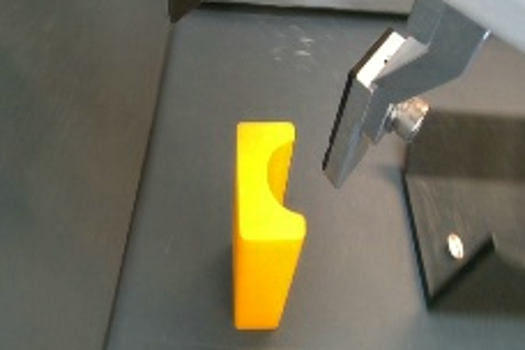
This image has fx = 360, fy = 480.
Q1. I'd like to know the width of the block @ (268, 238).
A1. 3 cm.

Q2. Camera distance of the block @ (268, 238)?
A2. 15 cm.

